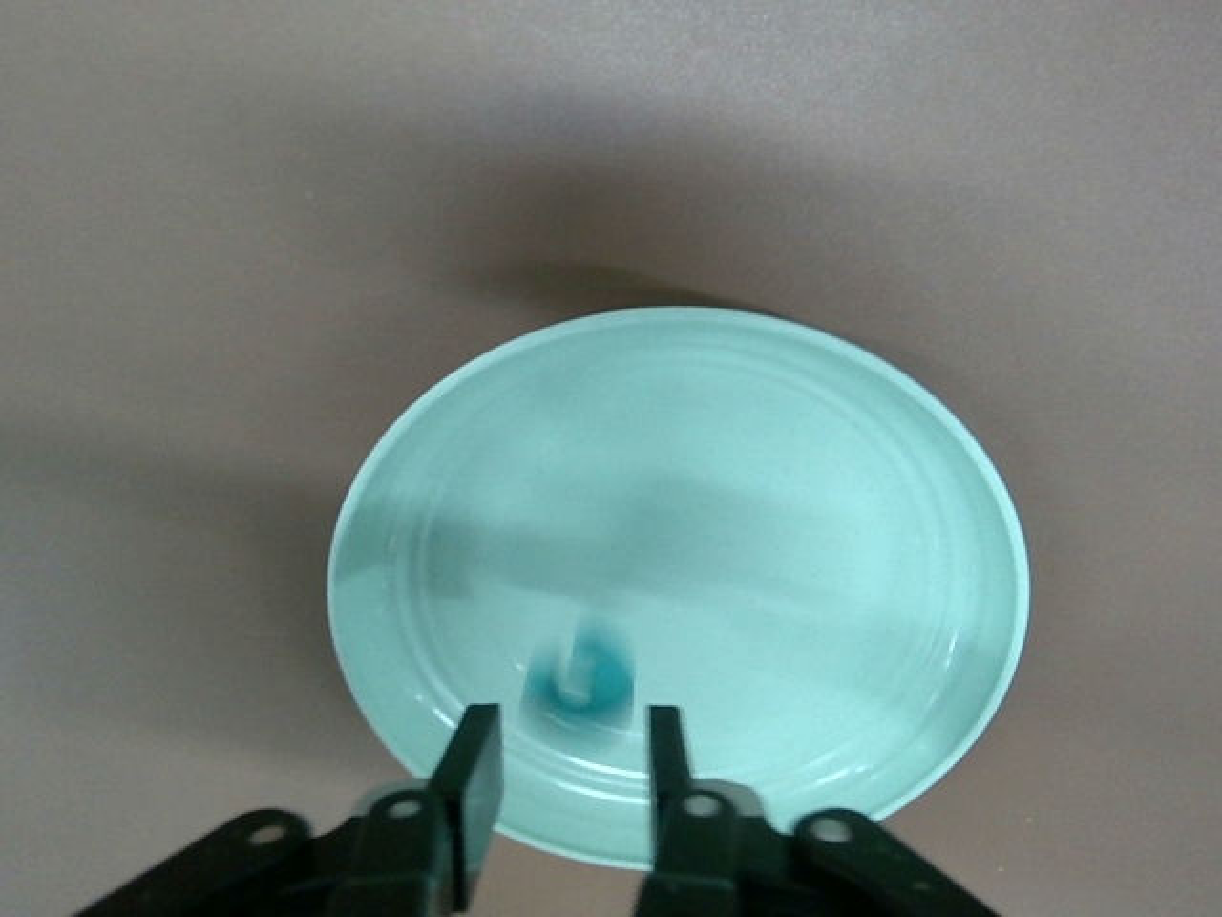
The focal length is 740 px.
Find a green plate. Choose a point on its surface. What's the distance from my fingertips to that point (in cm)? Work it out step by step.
Where the fingertips would meet: at (570, 746), depth ≈ 16.4 cm
Green plate: at (766, 497), depth ≈ 21.2 cm
Forward = object depth − fingertip depth = 21.2 − 16.4 = 4.8 cm
Right of the fingertips ≈ 5.3 cm
Down from the fingertips ≈ -5.3 cm
Distance = √(forward² + right² + down²) = √(4.8² + 5.3² + (-5.3)²) = 8.9 cm
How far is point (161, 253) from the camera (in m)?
0.194
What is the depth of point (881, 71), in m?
0.170
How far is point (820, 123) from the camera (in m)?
0.175
